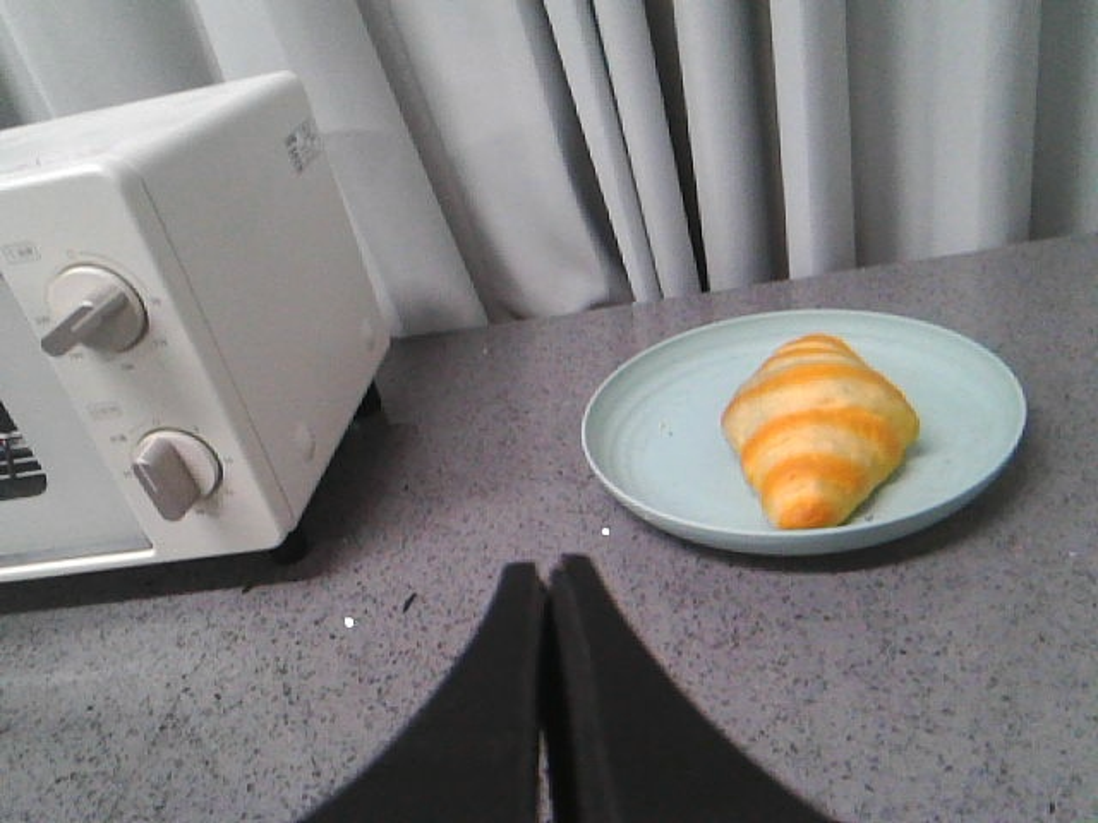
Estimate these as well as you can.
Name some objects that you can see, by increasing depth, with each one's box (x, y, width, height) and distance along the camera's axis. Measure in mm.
- white toaster oven: [0, 74, 389, 507], 340 mm
- toy croissant: [721, 334, 199, 196], 357 mm
- light blue plate: [582, 310, 444, 246], 456 mm

